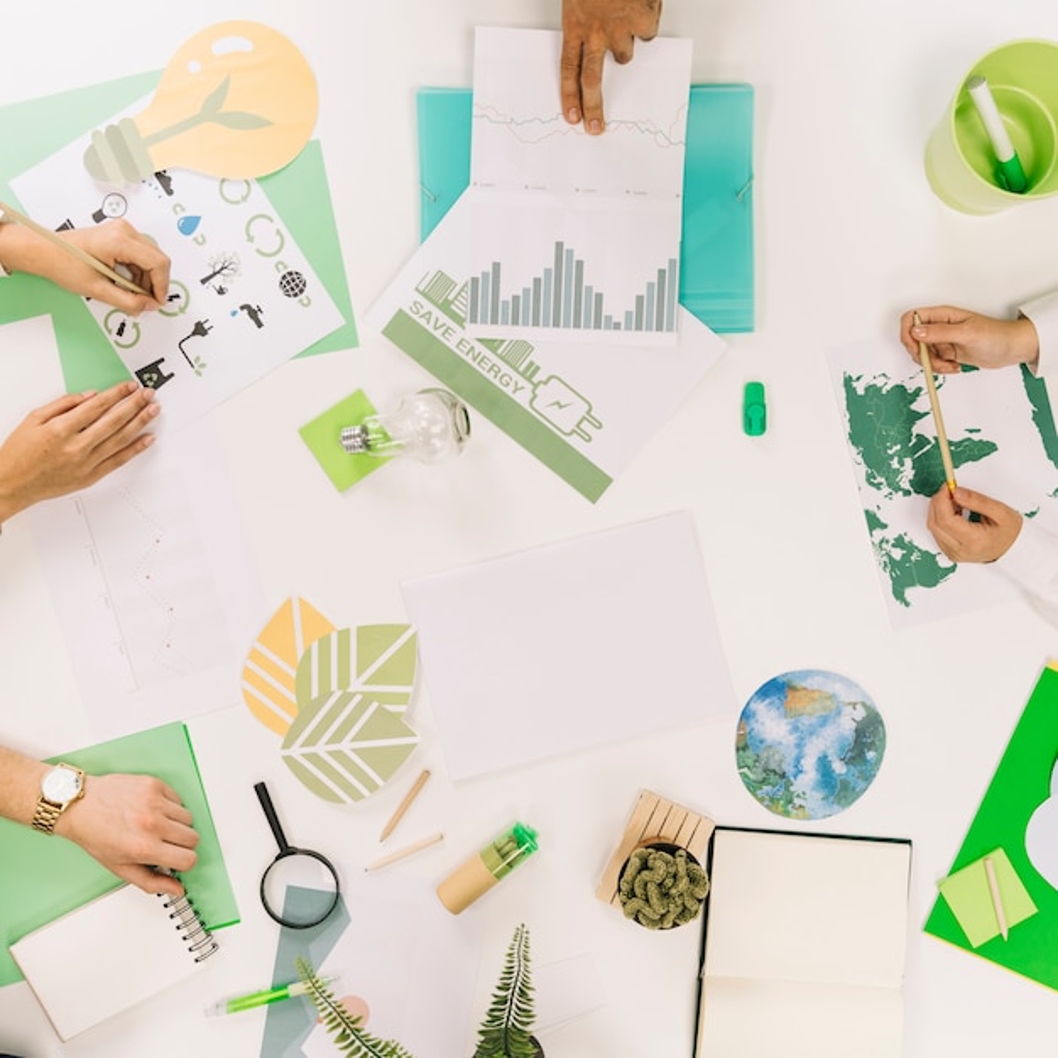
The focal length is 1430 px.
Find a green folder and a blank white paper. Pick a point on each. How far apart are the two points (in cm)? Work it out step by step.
Green folder: pixel (700, 193), depth ≈ 139.7 cm
Blank white paper: pixel (568, 648), depth ≈ 141.2 cm
Gap across the image ≈ 46.2 cm
Depth gap = 141.2 − 139.7 = 1.5 cm
Straight-line distance = √(gap across the image² + depth gap²) = √(46.2² + 1.5²) = 46.2 cm
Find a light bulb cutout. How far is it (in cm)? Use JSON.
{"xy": [217, 110], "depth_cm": 138.3}
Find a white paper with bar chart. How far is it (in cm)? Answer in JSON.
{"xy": [577, 193], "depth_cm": 139.2}
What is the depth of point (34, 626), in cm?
141.2
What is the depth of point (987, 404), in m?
1.407
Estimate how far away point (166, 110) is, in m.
1.381
